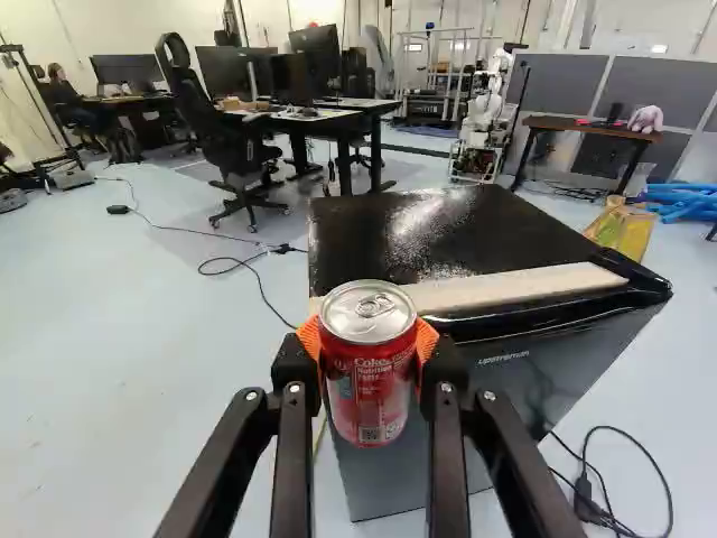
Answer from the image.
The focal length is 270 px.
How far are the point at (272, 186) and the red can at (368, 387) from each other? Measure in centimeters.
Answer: 301 cm.
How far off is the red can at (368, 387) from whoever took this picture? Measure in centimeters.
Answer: 15 cm.
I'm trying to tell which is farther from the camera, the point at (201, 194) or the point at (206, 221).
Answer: The point at (201, 194).
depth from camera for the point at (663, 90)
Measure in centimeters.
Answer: 225 cm.
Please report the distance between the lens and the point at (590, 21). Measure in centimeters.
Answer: 254 cm.
